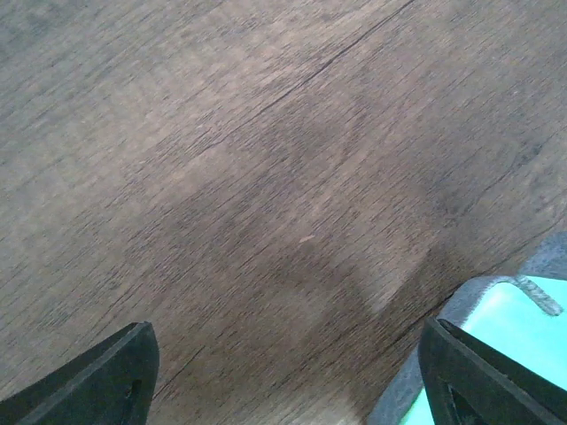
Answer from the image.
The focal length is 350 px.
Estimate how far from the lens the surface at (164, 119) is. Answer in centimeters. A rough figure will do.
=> Approximately 12 cm.
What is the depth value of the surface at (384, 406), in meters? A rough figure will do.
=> It's about 0.11 m away.
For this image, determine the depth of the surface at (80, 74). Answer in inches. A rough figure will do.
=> The depth is 5 in.
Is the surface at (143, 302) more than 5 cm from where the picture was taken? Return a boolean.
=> True
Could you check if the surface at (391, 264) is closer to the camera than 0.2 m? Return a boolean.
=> True
